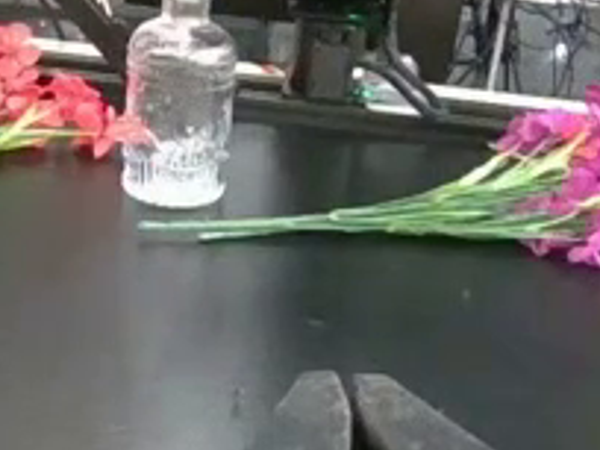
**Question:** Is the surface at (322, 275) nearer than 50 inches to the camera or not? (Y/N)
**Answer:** Y

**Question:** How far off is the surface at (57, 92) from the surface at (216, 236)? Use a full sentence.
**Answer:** The distance separating the surface at (216, 236) and the surface at (57, 92) is roughly 7.2 inches.

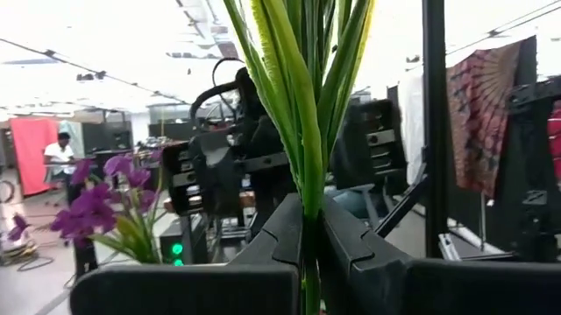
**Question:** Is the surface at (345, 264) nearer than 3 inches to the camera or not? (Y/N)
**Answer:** Y

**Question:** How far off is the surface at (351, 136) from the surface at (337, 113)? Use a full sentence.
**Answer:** The distance separating the surface at (337, 113) and the surface at (351, 136) is roughly 3.6 inches.

